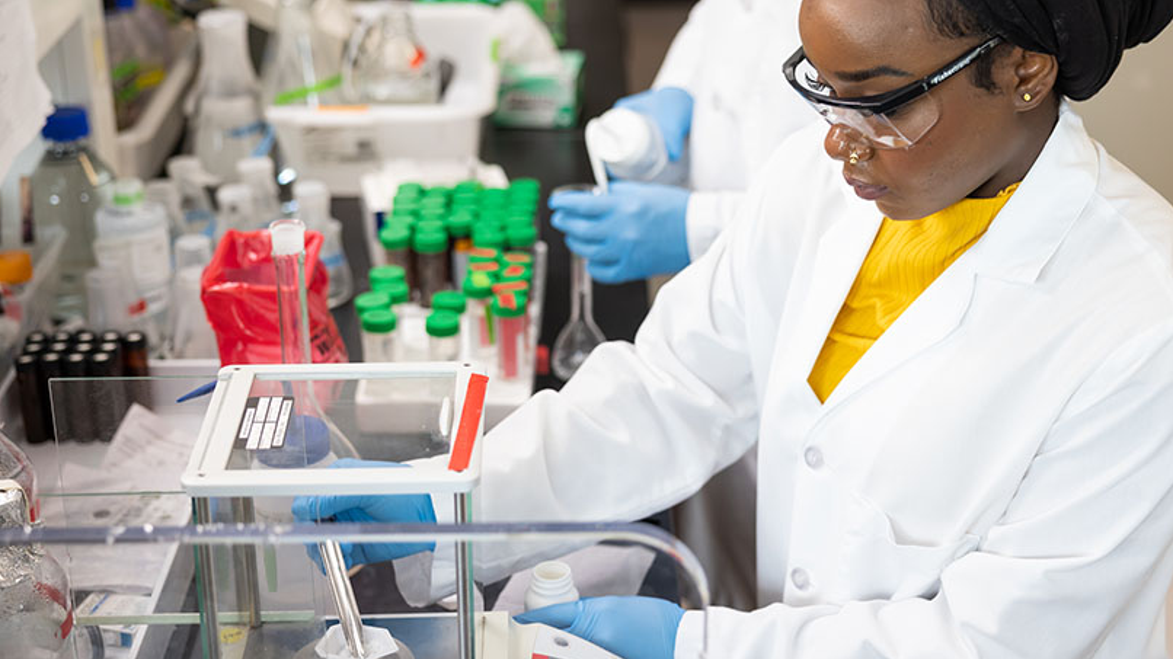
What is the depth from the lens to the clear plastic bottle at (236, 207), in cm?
217.8
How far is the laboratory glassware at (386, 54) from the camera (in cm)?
267.0
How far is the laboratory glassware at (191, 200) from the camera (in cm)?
233.0
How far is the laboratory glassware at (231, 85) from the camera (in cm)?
257.4
